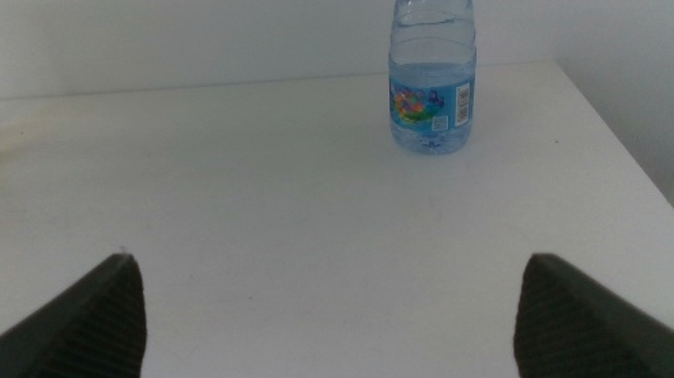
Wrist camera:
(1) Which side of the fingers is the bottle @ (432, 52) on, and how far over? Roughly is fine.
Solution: 4 inches right
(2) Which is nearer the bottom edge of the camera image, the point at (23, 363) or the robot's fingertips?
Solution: the point at (23, 363)
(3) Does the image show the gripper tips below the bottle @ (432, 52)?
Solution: yes
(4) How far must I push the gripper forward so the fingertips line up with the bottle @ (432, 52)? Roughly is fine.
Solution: 14 inches
